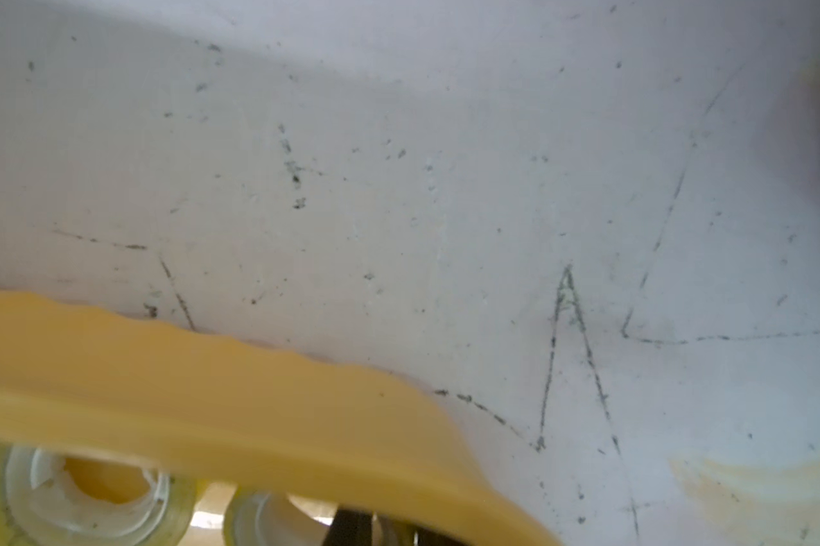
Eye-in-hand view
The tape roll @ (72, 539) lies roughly 3.0 in from the fingertips.
